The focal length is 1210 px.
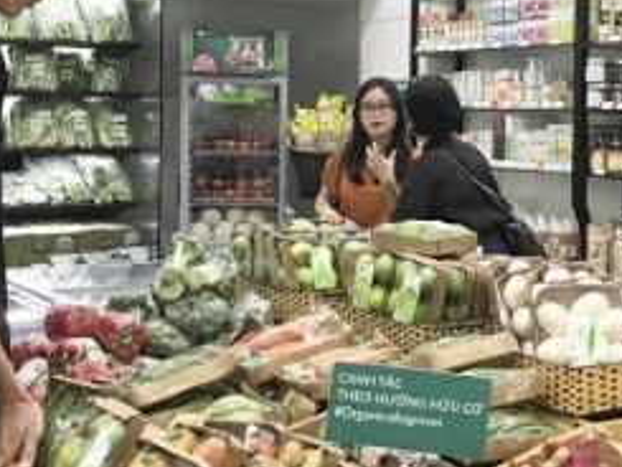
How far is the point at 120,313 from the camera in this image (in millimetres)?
2855

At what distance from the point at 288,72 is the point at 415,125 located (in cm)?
437

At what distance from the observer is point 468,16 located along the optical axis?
22.5ft

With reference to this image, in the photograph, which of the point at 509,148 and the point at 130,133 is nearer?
the point at 509,148

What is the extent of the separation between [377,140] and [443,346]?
103 inches

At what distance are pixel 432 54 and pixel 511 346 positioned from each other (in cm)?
501

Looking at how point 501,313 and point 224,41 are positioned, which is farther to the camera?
point 224,41

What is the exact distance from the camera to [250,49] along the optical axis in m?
7.65

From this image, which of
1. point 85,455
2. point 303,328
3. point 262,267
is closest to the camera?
point 85,455

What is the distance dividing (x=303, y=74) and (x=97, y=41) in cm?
159

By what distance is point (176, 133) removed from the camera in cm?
813

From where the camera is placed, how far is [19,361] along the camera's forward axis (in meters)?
2.71

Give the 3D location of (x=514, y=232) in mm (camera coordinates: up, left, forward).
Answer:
(4, -649, 3829)

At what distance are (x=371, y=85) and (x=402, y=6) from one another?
287 centimetres

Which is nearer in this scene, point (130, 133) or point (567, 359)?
point (567, 359)

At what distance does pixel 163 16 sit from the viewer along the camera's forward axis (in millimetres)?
7928

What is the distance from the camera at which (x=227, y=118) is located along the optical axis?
7.92 metres

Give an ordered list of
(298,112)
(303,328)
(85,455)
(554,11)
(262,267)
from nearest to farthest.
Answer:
(85,455) < (303,328) < (262,267) < (554,11) < (298,112)

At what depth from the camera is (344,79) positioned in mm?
8281

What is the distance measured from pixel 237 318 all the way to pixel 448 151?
1.29 meters

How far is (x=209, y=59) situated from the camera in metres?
7.59

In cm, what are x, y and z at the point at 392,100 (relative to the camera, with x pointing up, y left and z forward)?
(52, -32, 471)

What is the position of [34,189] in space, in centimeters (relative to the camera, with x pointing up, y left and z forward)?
(28, 166, 747)
